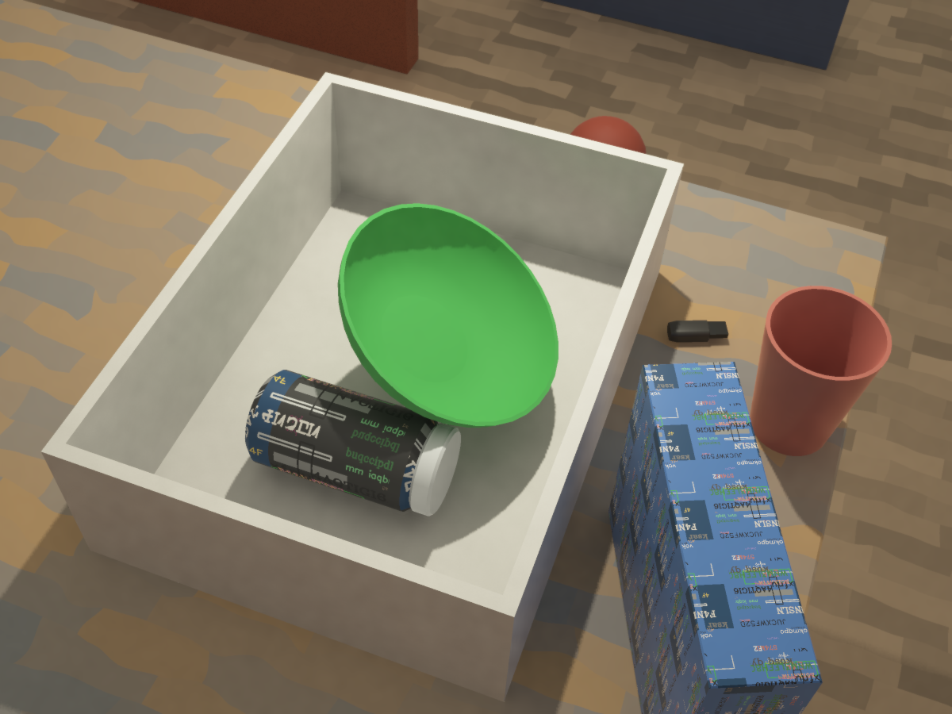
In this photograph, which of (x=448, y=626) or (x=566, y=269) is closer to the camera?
(x=448, y=626)

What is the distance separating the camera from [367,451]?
73.1cm

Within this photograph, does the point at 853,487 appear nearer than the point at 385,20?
Yes

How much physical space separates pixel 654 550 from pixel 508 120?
383 millimetres

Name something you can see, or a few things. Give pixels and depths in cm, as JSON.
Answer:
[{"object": "jar", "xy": [352, 443], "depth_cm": 73.3}, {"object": "box", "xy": [705, 554], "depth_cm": 57.2}]

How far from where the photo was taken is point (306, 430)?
739 mm

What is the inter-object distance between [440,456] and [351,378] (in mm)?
149

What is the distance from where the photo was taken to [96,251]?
92.9 centimetres

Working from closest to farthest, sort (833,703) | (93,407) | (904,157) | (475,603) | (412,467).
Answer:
(475,603) < (93,407) < (412,467) < (833,703) < (904,157)

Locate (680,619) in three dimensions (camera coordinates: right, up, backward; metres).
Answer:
(0.108, -0.139, -0.580)

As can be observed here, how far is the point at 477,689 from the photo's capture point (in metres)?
0.692

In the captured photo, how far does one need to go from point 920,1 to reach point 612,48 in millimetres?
765

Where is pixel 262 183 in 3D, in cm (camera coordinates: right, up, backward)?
(-16.0, 12.9, -82.0)

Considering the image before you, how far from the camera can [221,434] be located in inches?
31.94

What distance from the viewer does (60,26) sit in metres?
1.128

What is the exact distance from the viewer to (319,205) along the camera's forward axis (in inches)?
37.05

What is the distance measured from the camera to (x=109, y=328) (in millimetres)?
876

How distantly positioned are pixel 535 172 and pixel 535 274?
0.288 feet
